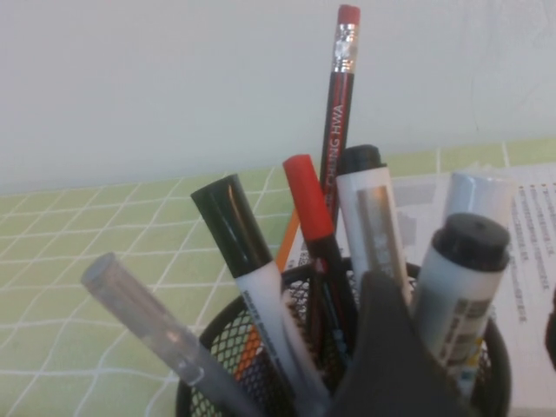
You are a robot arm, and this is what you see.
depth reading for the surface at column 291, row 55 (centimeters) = 43.9
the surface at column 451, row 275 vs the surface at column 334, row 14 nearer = surface at column 451, row 275
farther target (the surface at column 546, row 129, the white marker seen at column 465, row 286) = surface at column 546, row 129
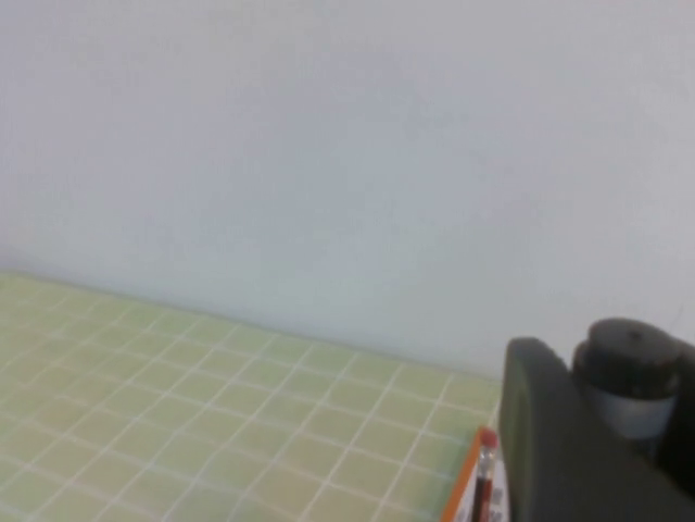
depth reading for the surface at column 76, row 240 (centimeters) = 77.1
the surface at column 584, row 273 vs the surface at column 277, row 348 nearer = surface at column 584, row 273
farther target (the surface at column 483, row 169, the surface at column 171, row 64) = surface at column 171, row 64
